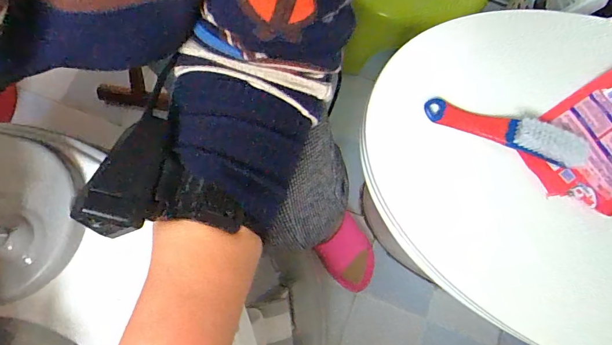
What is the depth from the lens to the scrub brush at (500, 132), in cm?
37.1
